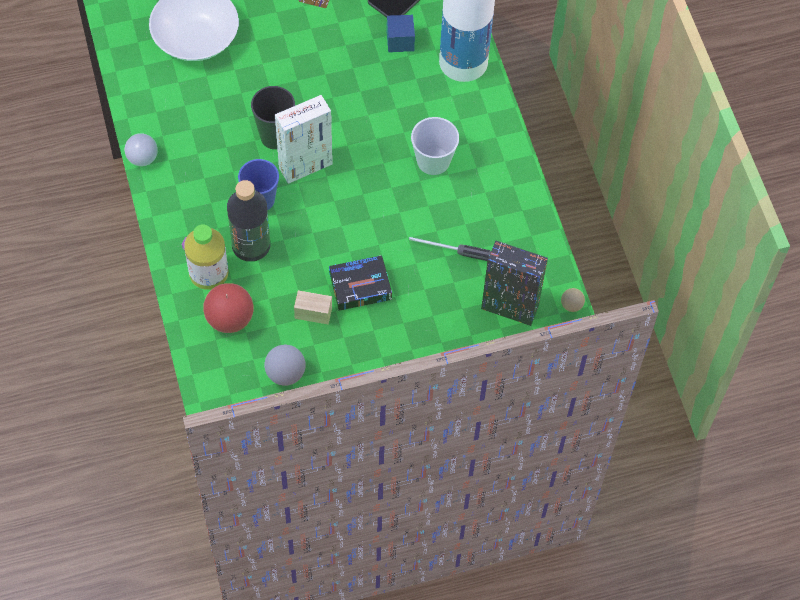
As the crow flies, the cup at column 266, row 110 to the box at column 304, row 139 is 0.15 metres.
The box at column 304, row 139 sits 3.07 metres from the camera.
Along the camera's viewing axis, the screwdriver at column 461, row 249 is 3.10 metres out.
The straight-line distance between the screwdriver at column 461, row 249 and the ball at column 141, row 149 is 0.58 metres.
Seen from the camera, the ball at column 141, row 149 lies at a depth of 3.13 metres.
